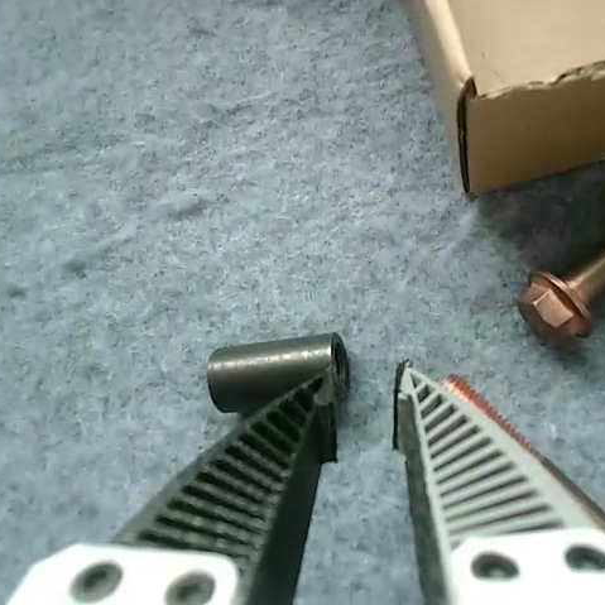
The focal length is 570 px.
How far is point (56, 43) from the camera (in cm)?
21.1
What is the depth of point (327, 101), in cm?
18.0
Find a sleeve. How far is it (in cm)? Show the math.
Location: (262, 368)
Edge pixels: (209, 384), (347, 364)
Span in pixels = √((347 - 209)² + (384 - 364)²) = 139 px
Physical span ≈ 3.6 cm
Depth = focal length · physical span / span in pixels = 570 · 3.6 / 139 = 14.8 cm
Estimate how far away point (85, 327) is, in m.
0.178
